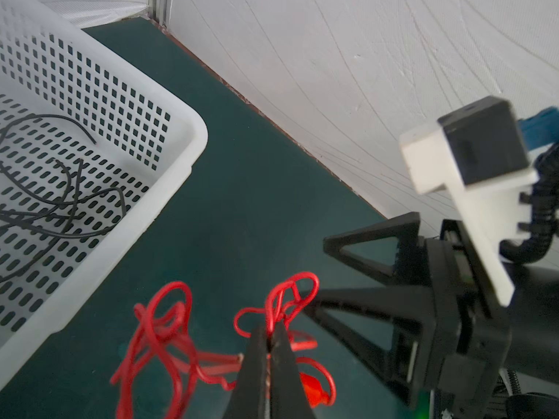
Looking at this photo, what's the depth of the surface at (446, 177)? Report lengths in centimetres. Reply in plain English.
=> Around 12 centimeters.
What's the 3D distance the surface at (446, 177) to the surface at (144, 158)? Report lengths in centimetres. Reply in plain English.
=> I'd say 30 centimeters.
Range to the surface at (296, 58)? Report lengths in centimetres. Reply in plain English.
=> The depth is 43 centimeters.
Compared to the surface at (529, 192), how much farther from the lens is the surface at (144, 158)? Report lengths in centimetres. Reply in plain English.
=> 16 centimeters farther.
What's the distance from my viewpoint to the surface at (477, 330)? Report lengths in centimetres. Reply in plain English.
=> Roughly 12 centimeters.
Could you estimate how far the surface at (287, 269) is from the camera? Report lengths in centimetres. Reply in plain English.
=> 34 centimeters, roughly.
I want to know how far the surface at (35, 378) is from the camera. Report lengths in centimetres. Reply in plain English.
=> It's 19 centimeters away.
